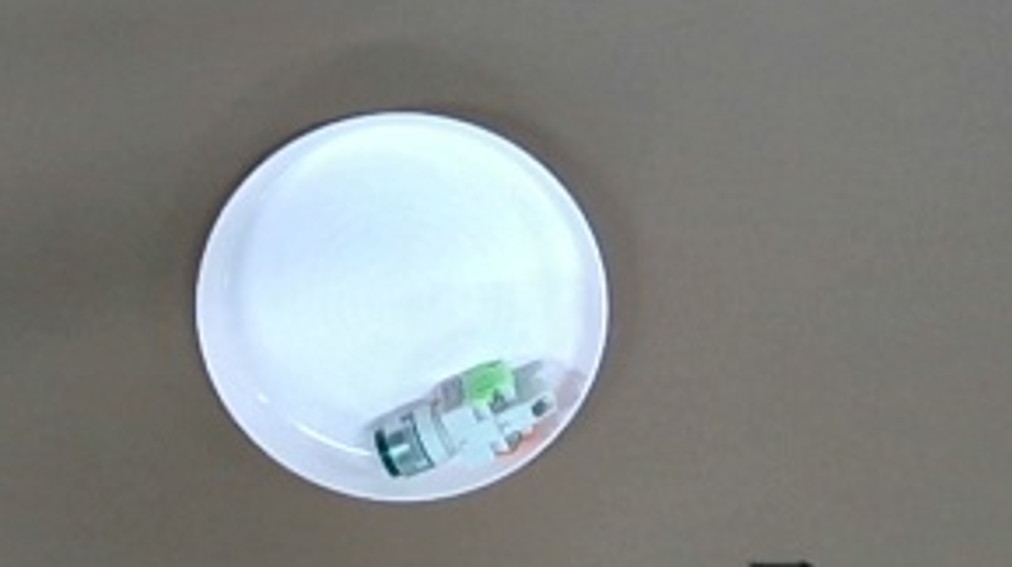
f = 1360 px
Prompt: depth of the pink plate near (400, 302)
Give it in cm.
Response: 62.1 centimeters

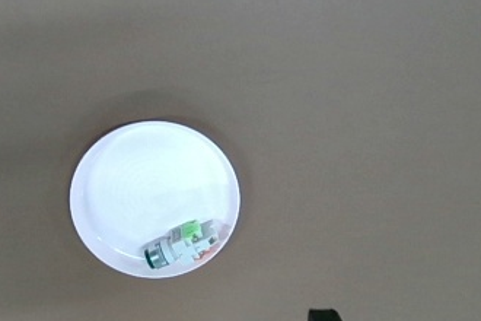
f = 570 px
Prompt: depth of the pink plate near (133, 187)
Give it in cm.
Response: 62.2 centimeters

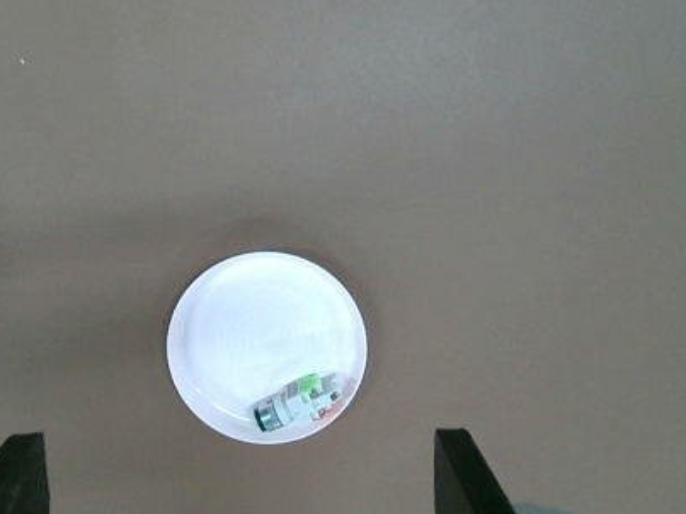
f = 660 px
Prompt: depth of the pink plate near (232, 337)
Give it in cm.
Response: 61.9 centimeters

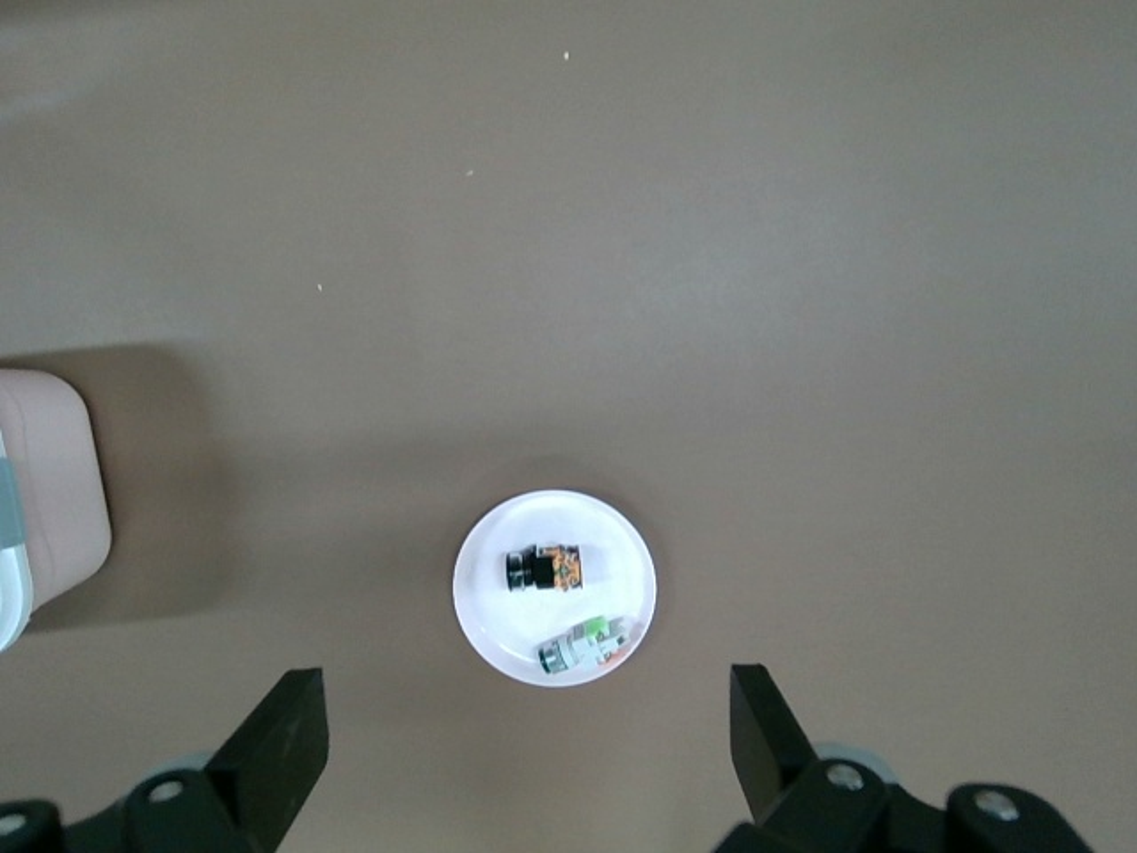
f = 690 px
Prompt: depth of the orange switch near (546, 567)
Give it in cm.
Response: 60.8 centimeters

